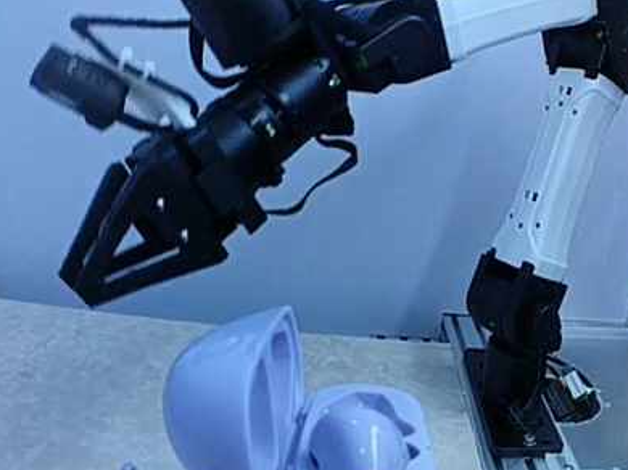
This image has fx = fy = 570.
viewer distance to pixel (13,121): 75 centimeters
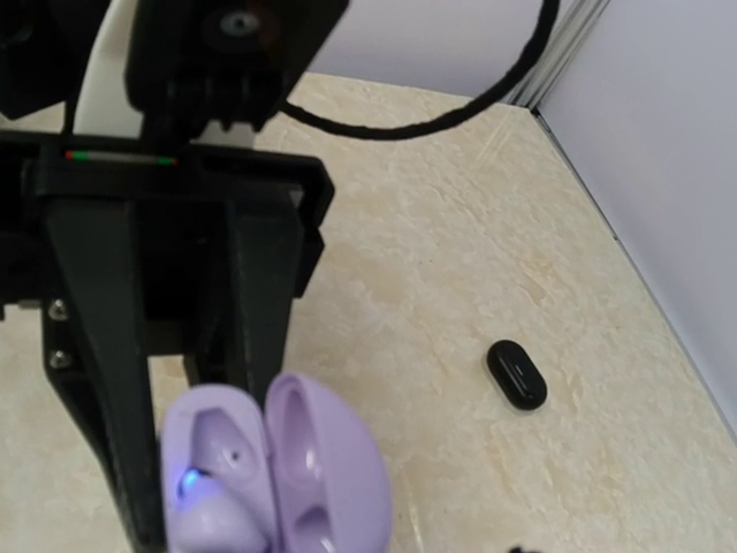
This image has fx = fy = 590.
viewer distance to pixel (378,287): 52 centimeters
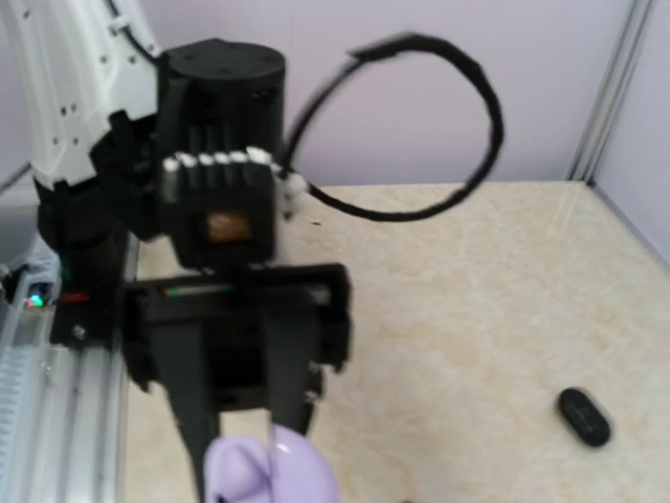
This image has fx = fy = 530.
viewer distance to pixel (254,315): 21 centimeters
